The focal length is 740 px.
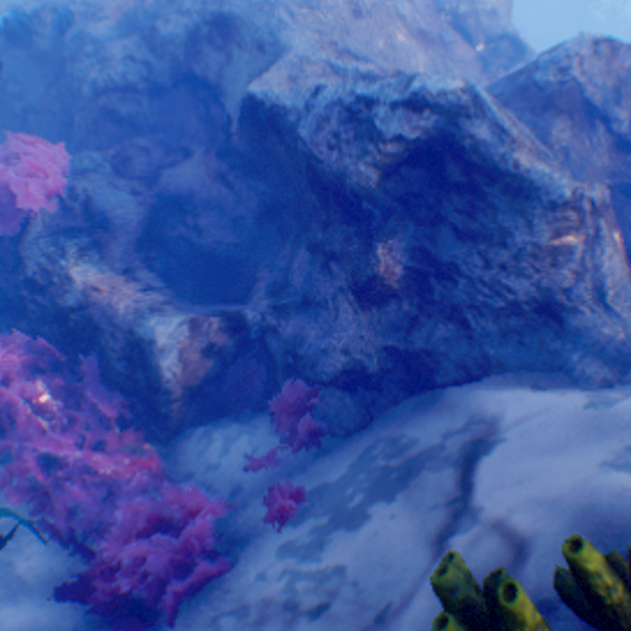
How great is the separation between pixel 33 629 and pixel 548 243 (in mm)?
5111

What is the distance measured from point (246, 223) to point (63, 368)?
2.46 metres

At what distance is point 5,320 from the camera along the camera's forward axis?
27.4ft

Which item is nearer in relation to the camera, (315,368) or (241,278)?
(315,368)

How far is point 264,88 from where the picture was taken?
752 centimetres

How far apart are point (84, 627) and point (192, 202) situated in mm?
4627

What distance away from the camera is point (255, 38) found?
8.61 meters

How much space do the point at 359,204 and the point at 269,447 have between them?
2.40m

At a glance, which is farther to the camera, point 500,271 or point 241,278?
point 241,278

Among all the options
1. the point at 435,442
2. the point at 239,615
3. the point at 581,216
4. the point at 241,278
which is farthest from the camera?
the point at 241,278

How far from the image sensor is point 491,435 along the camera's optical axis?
510cm

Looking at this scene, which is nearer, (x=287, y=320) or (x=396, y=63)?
(x=287, y=320)

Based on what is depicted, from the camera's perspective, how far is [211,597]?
5517 millimetres

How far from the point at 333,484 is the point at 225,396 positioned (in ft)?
7.64

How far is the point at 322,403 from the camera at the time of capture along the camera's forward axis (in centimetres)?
689

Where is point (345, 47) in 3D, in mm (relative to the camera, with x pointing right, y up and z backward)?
(376, 3220, -8632)

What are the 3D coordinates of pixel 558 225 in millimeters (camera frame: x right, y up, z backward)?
(2057, 775, -6098)

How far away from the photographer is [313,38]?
27.7 ft

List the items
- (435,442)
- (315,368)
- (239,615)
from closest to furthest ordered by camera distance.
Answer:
(239,615) → (435,442) → (315,368)

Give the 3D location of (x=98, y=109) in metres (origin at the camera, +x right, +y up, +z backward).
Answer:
(-2.88, 2.78, -9.89)

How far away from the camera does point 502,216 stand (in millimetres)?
6324

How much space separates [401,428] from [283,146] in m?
3.03

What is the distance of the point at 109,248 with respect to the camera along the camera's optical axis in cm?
795
